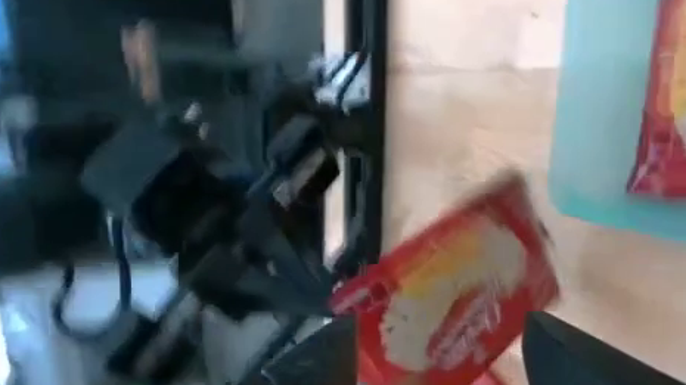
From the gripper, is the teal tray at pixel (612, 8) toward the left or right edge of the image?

Right

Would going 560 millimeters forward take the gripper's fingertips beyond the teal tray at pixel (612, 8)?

Yes

